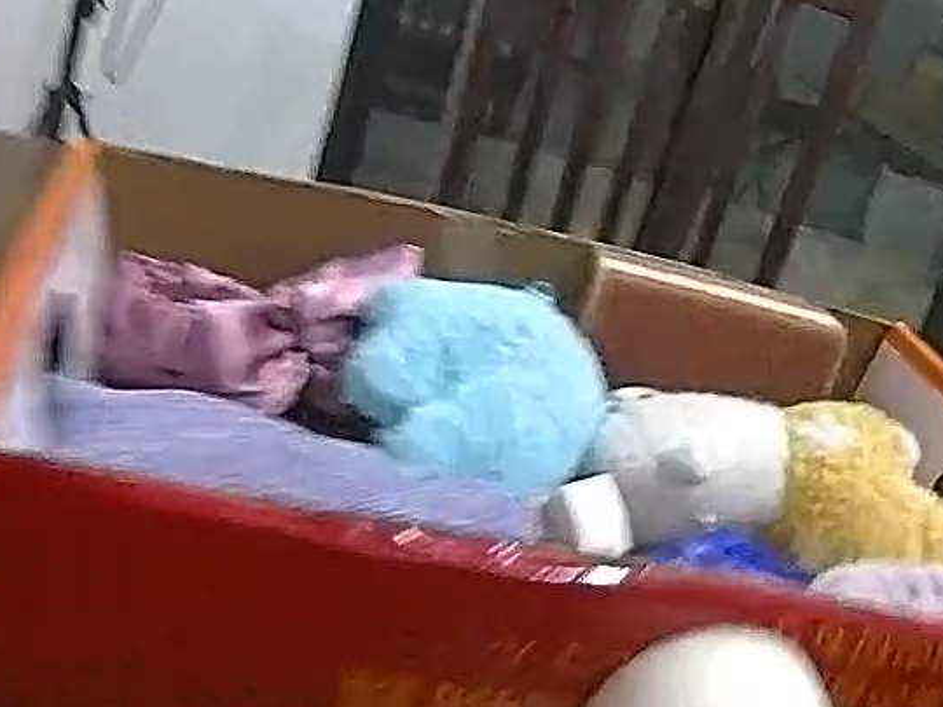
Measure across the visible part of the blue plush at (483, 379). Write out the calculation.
Real size ≈ 8.3 cm
Endpoints: (355, 343), (603, 413)
Size in pixels = sqrt((603 - 355)^2 + (413 - 343)^2) = 258 px
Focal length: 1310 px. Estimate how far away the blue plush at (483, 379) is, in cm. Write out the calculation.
Depth = focal length * real size / size in pixels = 1310 * 8.3 / 258 = 42.1 cm
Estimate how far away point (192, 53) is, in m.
1.818
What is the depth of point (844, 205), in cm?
229.4
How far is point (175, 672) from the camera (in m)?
0.273
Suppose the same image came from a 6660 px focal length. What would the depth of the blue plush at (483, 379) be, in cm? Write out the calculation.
Depth = focal length * real size / size in pixels = 6660 * 8.3 / 258 = 214.3 cm
